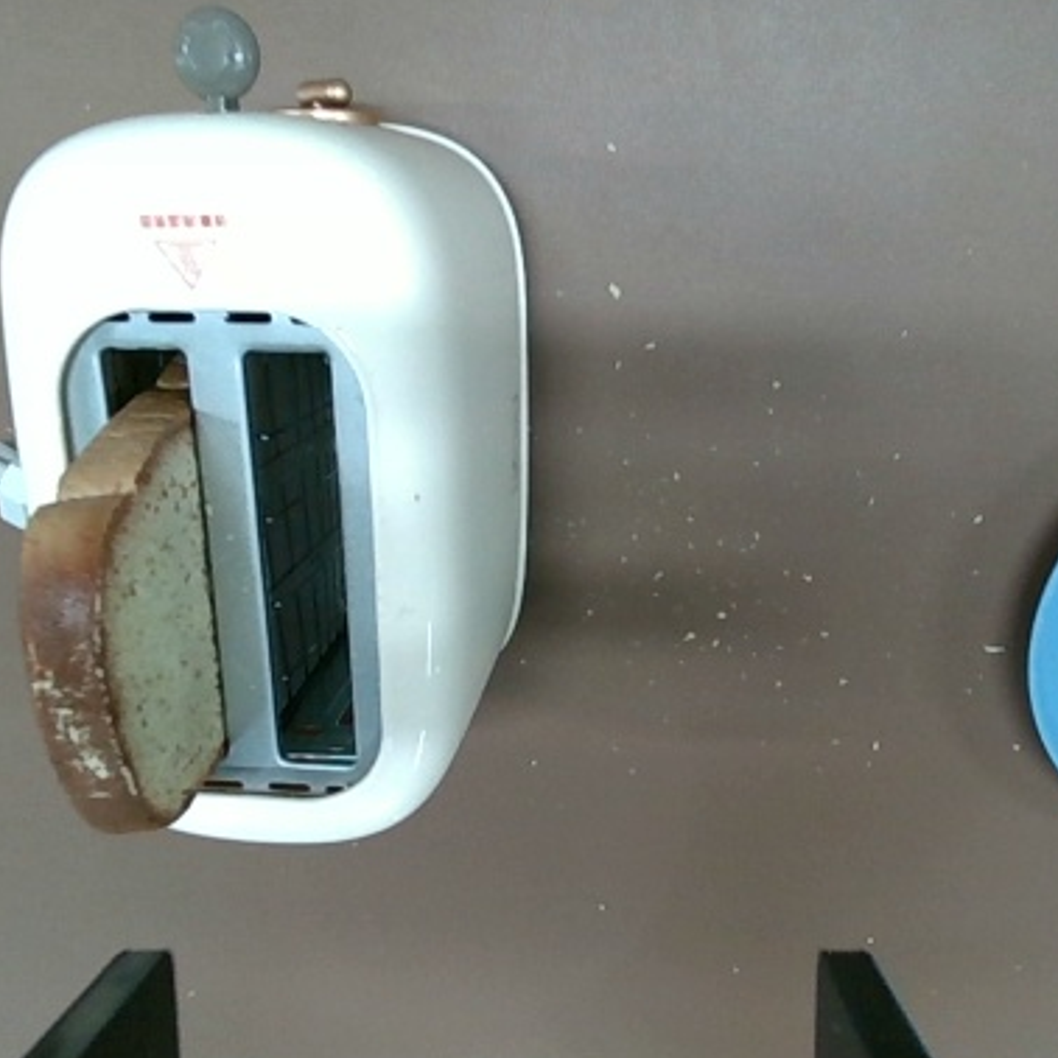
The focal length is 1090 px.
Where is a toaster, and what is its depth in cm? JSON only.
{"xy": [320, 250], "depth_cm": 28.6}
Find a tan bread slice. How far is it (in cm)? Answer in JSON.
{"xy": [116, 580], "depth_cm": 25.9}
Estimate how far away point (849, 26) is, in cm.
40.3
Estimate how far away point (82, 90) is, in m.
0.433
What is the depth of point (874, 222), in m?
0.425
